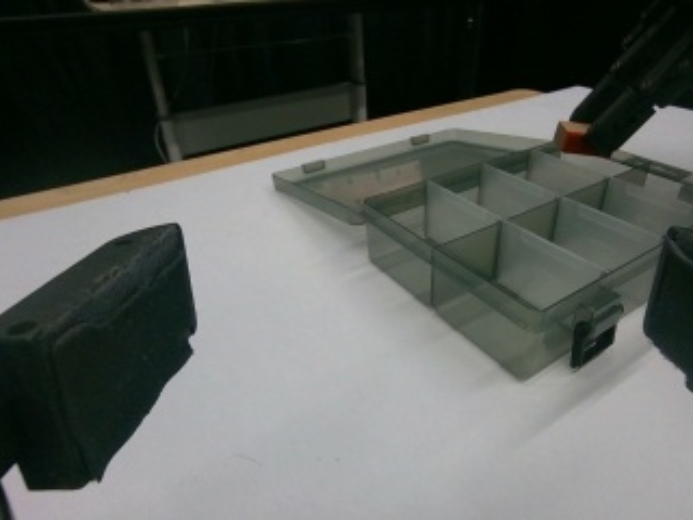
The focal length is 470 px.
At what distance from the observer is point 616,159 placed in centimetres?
31.9

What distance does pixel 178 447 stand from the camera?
188mm

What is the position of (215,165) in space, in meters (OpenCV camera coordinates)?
(-0.128, -0.093, 0.476)

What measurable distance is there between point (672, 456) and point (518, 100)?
0.562m

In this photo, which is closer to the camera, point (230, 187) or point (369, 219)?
point (369, 219)

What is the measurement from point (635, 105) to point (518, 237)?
131 mm

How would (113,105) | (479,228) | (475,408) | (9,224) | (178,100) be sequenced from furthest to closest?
(178,100) → (113,105) → (9,224) → (479,228) → (475,408)

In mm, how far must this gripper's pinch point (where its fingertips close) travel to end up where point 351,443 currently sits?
108

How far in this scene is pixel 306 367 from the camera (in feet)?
0.725

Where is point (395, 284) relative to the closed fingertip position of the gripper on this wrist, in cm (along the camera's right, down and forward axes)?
(1.5, 1.9, 16.6)

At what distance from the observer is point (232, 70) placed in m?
1.520

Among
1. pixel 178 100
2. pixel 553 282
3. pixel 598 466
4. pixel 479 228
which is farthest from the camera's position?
pixel 178 100

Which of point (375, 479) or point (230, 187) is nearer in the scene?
point (375, 479)

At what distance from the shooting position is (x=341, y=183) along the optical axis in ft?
1.274

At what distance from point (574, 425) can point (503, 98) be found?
0.578 meters

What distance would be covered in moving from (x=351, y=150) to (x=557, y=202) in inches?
9.76

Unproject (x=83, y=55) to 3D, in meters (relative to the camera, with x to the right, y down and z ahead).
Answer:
(-0.703, -0.550, 1.317)

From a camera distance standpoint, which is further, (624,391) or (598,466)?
(624,391)

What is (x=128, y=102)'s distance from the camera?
1.458m

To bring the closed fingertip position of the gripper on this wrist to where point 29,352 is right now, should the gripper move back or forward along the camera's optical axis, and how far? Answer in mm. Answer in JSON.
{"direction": "back", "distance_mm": 50}

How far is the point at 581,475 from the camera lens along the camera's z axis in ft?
0.536

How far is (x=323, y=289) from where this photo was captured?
0.895ft

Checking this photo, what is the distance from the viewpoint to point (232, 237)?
1.092 ft

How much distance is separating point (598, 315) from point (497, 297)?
4.5cm

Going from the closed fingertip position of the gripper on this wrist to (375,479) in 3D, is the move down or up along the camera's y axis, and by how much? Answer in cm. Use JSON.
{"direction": "down", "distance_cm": 8.4}

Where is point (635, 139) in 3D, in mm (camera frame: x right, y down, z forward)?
(302, -126, 466)

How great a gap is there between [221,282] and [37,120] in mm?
1314
